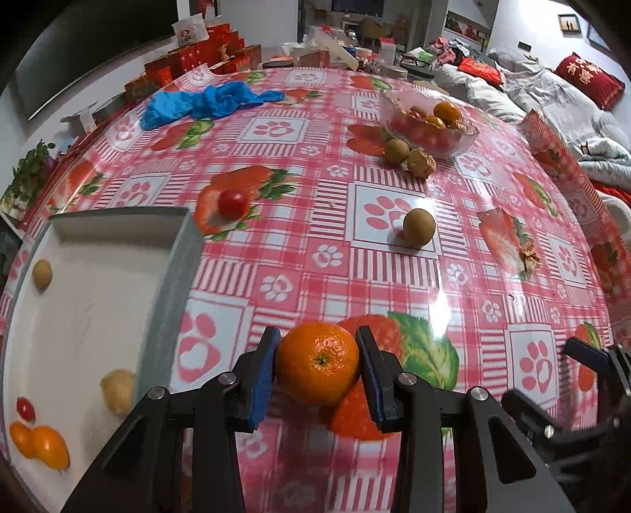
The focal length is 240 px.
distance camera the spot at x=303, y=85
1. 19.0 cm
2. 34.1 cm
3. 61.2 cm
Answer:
2
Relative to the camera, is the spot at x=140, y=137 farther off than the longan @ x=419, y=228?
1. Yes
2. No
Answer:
1
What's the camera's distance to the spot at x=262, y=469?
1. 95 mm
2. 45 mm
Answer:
1
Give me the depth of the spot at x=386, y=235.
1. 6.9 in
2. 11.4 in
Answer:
1
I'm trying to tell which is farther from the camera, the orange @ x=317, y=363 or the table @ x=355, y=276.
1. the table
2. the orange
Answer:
1
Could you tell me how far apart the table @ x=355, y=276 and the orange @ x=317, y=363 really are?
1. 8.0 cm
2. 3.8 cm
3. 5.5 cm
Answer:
1
